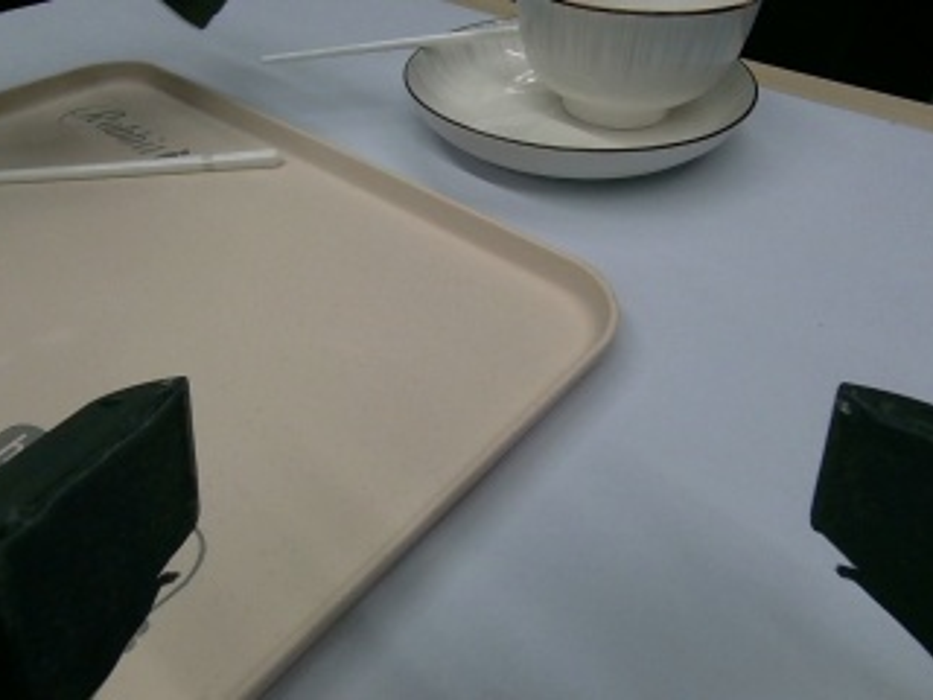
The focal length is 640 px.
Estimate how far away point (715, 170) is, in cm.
30.9
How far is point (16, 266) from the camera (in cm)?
26.9
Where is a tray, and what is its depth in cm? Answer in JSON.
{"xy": [377, 328], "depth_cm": 23.5}
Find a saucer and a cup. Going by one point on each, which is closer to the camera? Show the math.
Saucer: pixel (488, 109), depth ≈ 34.9 cm
Cup: pixel (631, 56), depth ≈ 27.9 cm
Compare the depths: 27.9 < 34.9
Closer to the camera: cup
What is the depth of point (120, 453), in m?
0.07
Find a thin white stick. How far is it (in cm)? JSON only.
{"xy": [240, 158], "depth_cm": 32.0}
